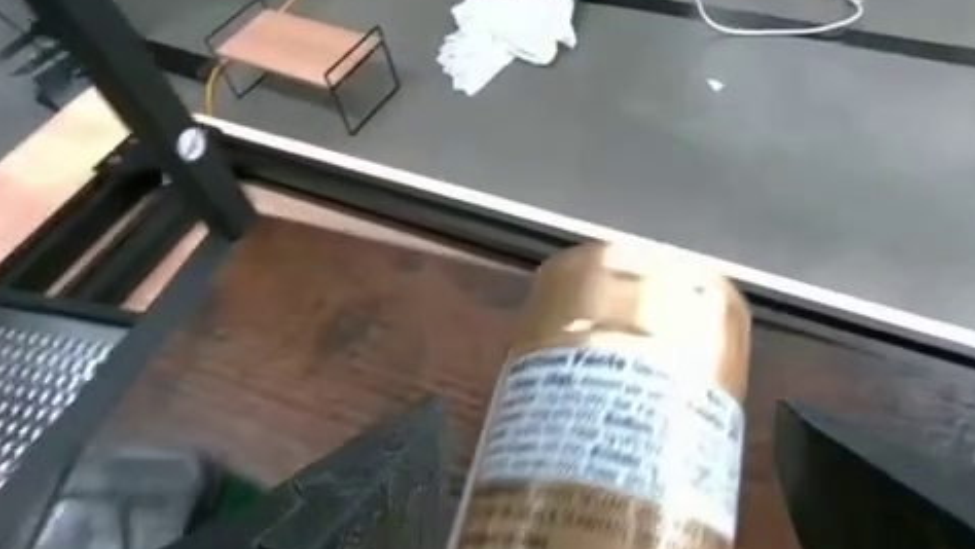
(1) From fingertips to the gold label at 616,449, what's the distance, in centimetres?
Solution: The fingertips are 2.1 cm from the gold label at 616,449.
